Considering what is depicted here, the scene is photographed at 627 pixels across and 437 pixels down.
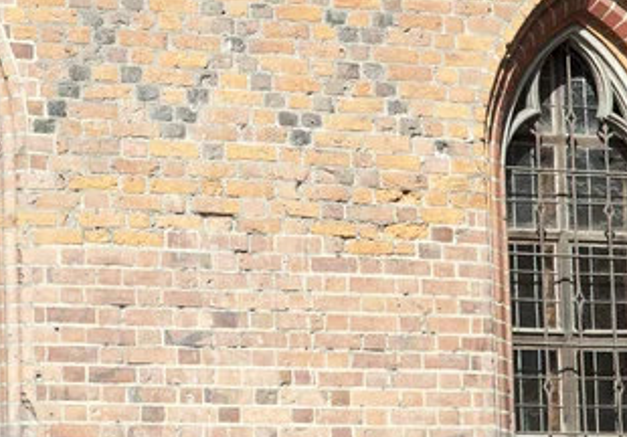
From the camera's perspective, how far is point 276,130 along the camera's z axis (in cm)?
1276

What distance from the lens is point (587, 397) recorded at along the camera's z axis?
1374 centimetres

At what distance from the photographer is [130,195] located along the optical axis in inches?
487

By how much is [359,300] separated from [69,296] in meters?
1.54

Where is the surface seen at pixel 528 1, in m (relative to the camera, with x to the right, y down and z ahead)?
(1.14, -1.15, 13.46)

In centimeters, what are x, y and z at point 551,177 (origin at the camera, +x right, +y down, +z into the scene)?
(129, -23, 1382)

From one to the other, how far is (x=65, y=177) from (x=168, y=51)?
2.79 ft

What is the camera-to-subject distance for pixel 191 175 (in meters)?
12.5

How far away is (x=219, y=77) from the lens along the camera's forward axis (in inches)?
499

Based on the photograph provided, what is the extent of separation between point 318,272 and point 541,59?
78.2 inches

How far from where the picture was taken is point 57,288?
12144mm

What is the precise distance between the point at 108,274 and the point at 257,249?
31.8 inches

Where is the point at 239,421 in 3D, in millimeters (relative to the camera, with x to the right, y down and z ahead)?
(-363, 997, 12445)

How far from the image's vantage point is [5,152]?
1223 centimetres

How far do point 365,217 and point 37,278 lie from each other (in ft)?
5.87

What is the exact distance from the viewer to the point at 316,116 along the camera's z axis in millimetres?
12866

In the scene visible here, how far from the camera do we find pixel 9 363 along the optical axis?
12076 millimetres

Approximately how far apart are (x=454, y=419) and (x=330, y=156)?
58.2 inches
